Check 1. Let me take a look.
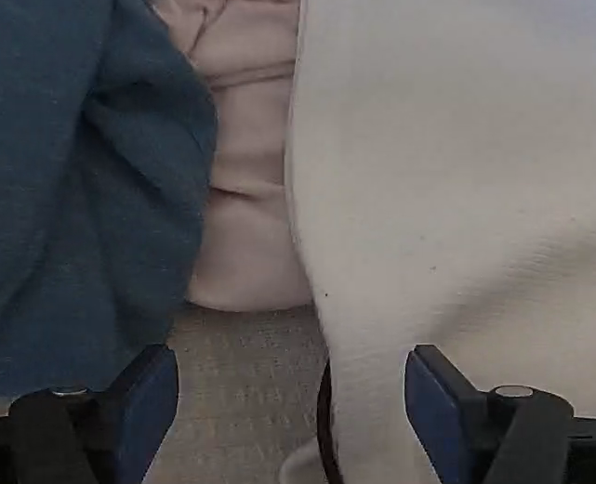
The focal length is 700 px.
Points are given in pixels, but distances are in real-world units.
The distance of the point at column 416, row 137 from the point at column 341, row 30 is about 0.05 m.
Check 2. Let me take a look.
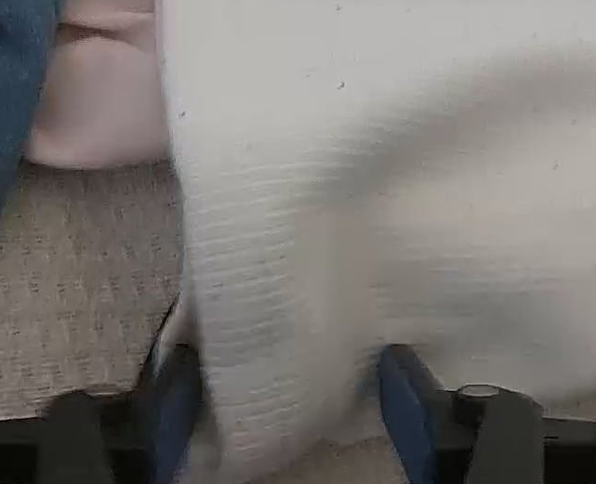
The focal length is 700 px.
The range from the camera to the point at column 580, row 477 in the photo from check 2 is 0.09 m.
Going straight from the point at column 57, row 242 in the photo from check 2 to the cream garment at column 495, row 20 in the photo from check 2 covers 0.12 m.
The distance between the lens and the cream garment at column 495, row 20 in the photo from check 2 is 0.16 m.
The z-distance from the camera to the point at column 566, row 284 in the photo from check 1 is 0.23 m.
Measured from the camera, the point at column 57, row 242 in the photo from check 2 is 0.16 m away.
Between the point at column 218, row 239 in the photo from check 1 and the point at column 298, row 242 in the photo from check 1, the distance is 0.03 m.
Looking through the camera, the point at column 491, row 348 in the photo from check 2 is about 0.15 m away.
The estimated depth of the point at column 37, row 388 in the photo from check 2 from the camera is 0.15 m.
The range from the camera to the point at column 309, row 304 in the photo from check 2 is 0.13 m.
